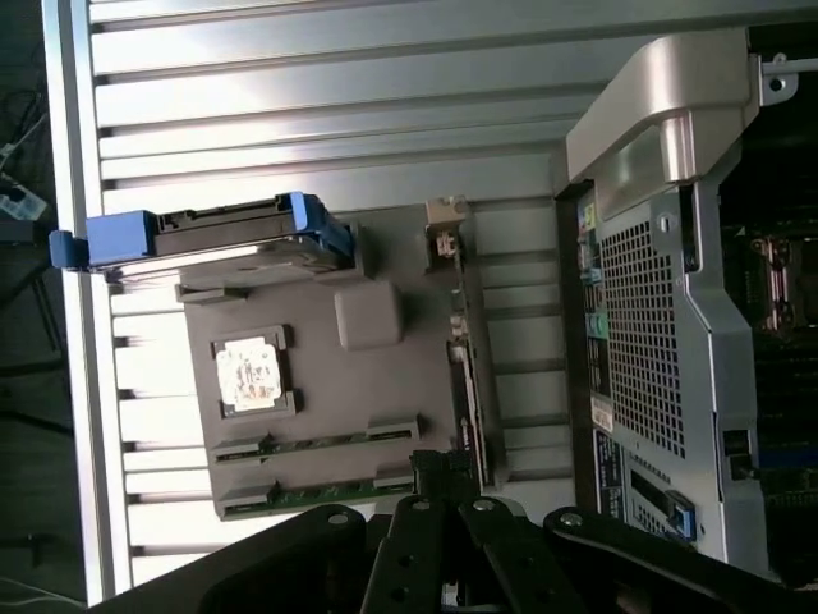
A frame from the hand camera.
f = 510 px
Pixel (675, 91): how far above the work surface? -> 166 mm
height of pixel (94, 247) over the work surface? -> 160 mm
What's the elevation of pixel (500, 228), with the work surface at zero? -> 0 mm
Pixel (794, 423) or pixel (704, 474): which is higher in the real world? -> pixel (704, 474)
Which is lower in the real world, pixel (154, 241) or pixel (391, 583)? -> pixel (154, 241)
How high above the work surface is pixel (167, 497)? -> 0 mm
